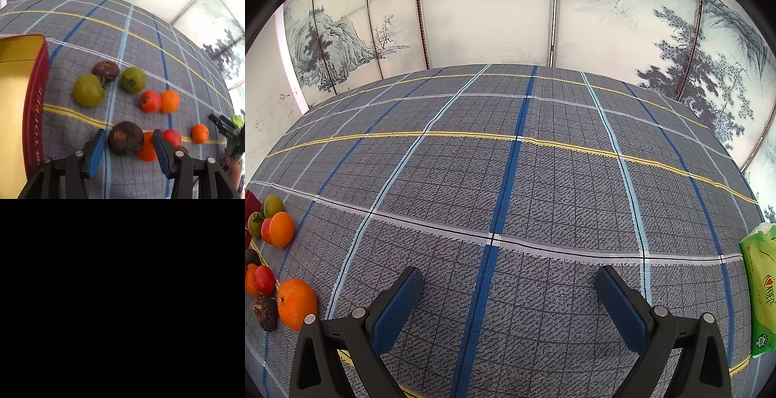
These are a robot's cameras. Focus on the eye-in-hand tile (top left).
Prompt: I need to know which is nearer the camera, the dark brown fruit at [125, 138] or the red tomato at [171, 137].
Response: Looks like the dark brown fruit.

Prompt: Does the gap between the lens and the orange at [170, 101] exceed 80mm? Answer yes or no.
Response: Yes

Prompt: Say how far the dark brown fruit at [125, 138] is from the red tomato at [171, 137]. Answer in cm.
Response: It's about 7.2cm.

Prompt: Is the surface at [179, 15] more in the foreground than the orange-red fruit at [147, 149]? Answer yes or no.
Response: No

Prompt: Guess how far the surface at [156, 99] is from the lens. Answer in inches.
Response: Maybe 5.8in.

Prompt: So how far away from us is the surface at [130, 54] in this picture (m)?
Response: Roughly 0.203m.

